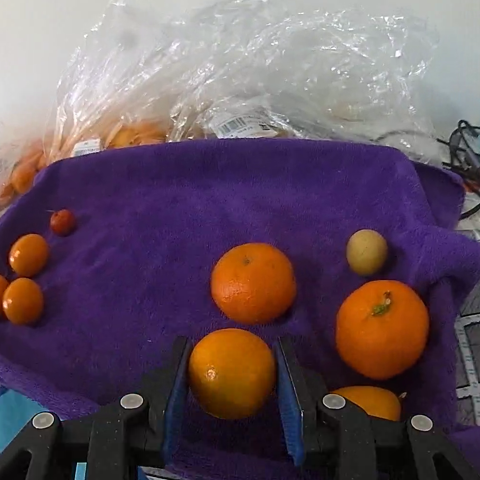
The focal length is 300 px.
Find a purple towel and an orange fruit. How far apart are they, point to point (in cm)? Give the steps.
Purple towel: at (126, 286), depth ≈ 17.9 cm
Orange fruit: at (251, 279), depth ≈ 13.3 cm
Gap in the image plane ≈ 7.6 cm
Depth gap = 17.9 − 13.3 = 4.6 cm
Distance = √(gap in the image plane² + depth gap²) = √(7.6² + 4.6²) = 8.9 cm
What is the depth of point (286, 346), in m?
0.106
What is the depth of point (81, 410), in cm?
9.8
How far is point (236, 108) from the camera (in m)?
0.236
